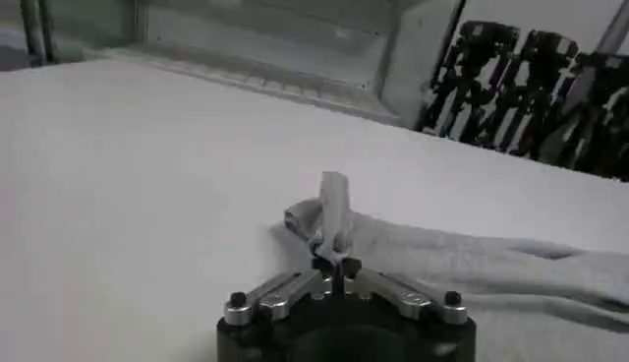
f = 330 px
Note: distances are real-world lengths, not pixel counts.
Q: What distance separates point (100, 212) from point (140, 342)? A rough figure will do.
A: 11 cm.
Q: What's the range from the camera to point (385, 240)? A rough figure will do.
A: 25 cm.
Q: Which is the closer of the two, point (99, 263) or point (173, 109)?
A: Point (99, 263).
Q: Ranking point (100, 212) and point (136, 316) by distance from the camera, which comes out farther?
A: Point (100, 212).
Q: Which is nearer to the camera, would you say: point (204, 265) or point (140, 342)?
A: Point (140, 342).
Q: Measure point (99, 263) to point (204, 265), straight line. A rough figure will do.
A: 6 cm.
